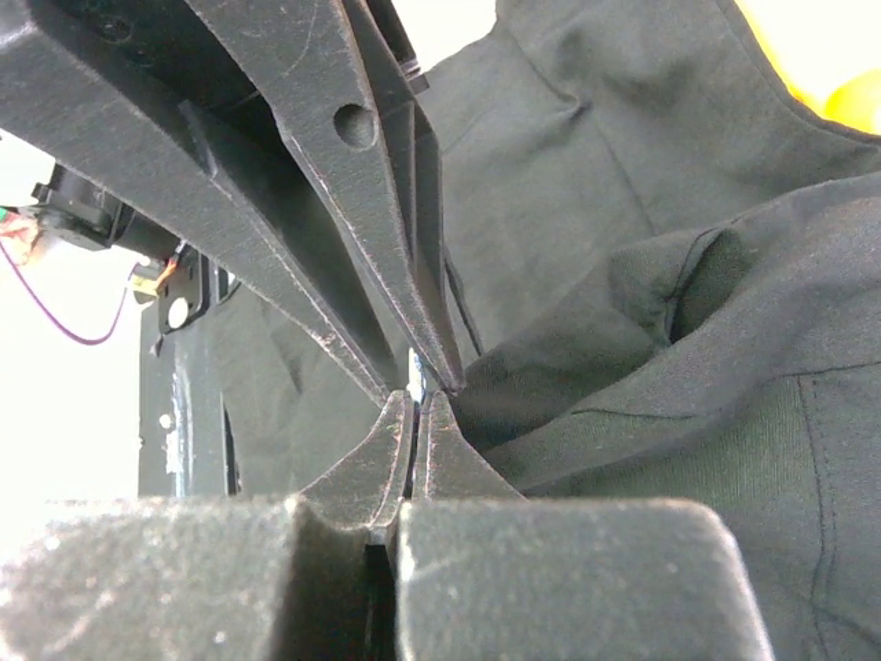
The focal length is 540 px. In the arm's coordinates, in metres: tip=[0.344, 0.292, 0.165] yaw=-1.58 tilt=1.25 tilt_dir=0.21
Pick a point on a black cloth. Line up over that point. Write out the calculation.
Black cloth: at (640, 295)
Spot straight below the gripper: (503, 425)
Gap right in the picture ≈ 0.048 m
Gap up in the picture ≈ 0.044 m
Picture right, in the arm's axes = (cos(yaw), sin(yaw)) = (cos(-1.58), sin(-1.58)) = (-0.009, -1.000)
Picture up, in the arm's axes = (-sin(yaw), cos(yaw)) = (1.000, -0.009)
Move = gap right · picture right + gap up · picture up = 0.048 · (-0.009, -1.000) + 0.044 · (1.000, -0.009) = (0.044, -0.048) m
Goal = tip + move = (0.344, 0.292) + (0.044, -0.048) = (0.388, 0.244) m
Distance to move = √(0.044² + (-0.048)²) = 0.065 m
Lined up to begin with (within 0.02 m)? 0.065 ≥ 0.02, so no
